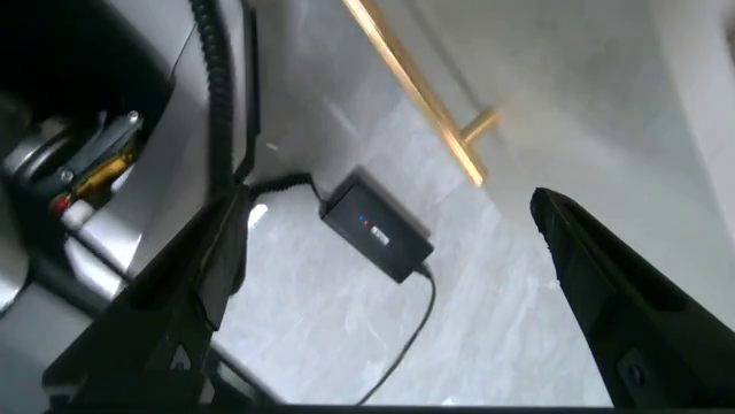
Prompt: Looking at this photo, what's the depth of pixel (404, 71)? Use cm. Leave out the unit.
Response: 19.3

